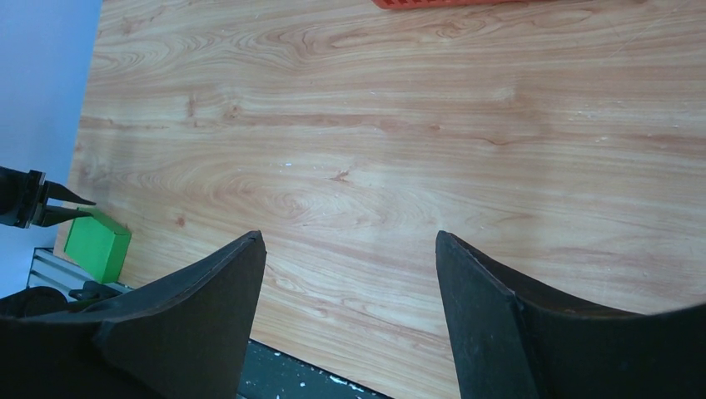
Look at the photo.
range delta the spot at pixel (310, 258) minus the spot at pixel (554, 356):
332mm
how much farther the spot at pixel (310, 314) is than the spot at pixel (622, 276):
123mm
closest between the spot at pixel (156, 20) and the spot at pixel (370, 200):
the spot at pixel (370, 200)
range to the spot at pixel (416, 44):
363mm
